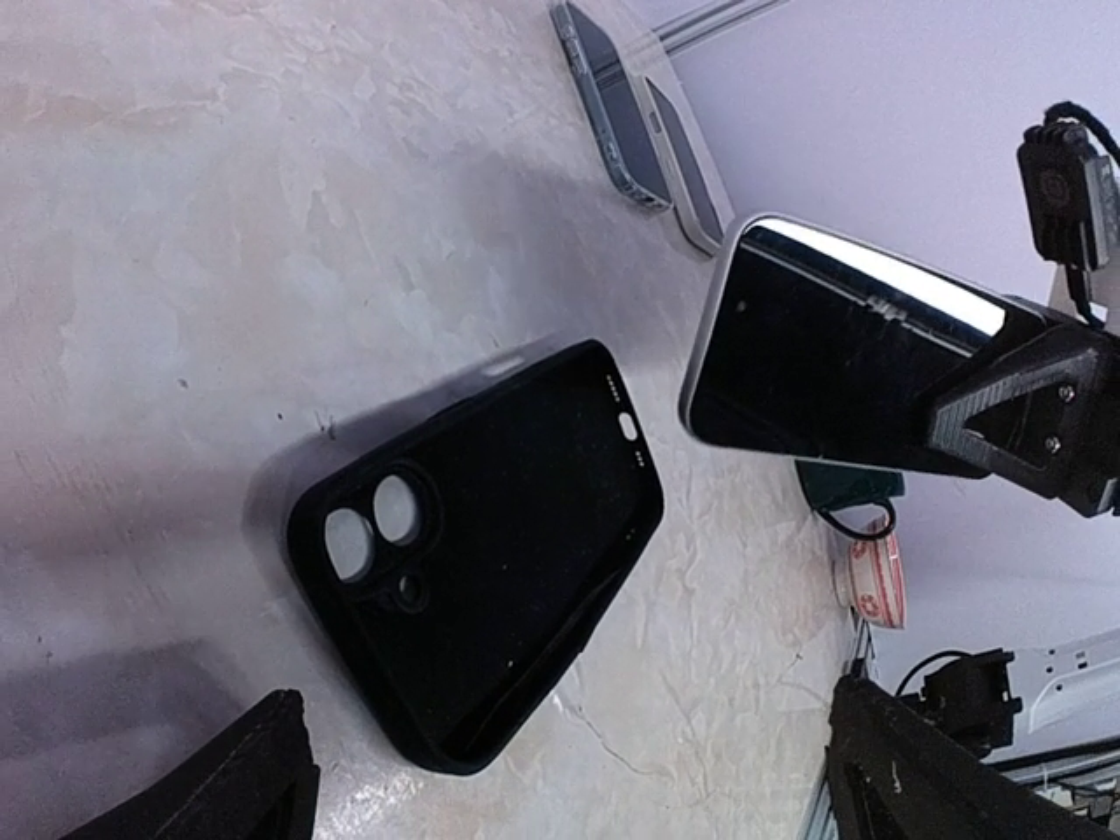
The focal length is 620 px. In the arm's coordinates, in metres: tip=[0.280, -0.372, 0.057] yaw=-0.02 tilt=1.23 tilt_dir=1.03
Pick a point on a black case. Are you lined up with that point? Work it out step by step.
Black case: pixel (468, 620)
Going straight down, the gripper lands at: (390, 723)
Error right in the picture ~ 0.024 m
Error up in the picture ~ 0.027 m
Picture right, in the arm's axes = (cos(yaw), sin(yaw)) = (cos(-0.02), sin(-0.02)) = (1.000, -0.020)
Picture up, in the arm's axes = (-sin(yaw), cos(yaw)) = (0.020, 1.000)
Move = error right * picture right + error up * picture up = 0.024 * (1.000, -0.020) + 0.027 * (0.020, 1.000) = (0.025, 0.027) m
Target = tip + move = (0.280, -0.372) + (0.025, 0.027) = (0.305, -0.345) m
Length of the move = sqrt(0.025**2 + 0.027**2) = 0.037 m
Lined up (within 0.02 m)? 0.037 >= 0.02, so no
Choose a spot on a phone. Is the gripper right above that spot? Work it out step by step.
Phone: pixel (601, 77)
Going straight down, the gripper lands at: (390, 723)
Error right in the picture ~ 0.090 m
Error up in the picture ~ 0.349 m
Picture right, in the arm's axes = (cos(yaw), sin(yaw)) = (cos(-0.02), sin(-0.02)) = (1.000, -0.020)
Picture up, in the arm's axes = (-sin(yaw), cos(yaw)) = (0.020, 1.000)
Move = error right * picture right + error up * picture up = 0.090 * (1.000, -0.020) + 0.349 * (0.020, 1.000) = (0.097, 0.347) m
Target = tip + move = (0.280, -0.372) + (0.097, 0.347) = (0.377, -0.025) m
Length of the move = sqrt(0.097**2 + 0.347**2) = 0.360 m
Lined up (within 0.02 m)? 0.360 >= 0.02, so no
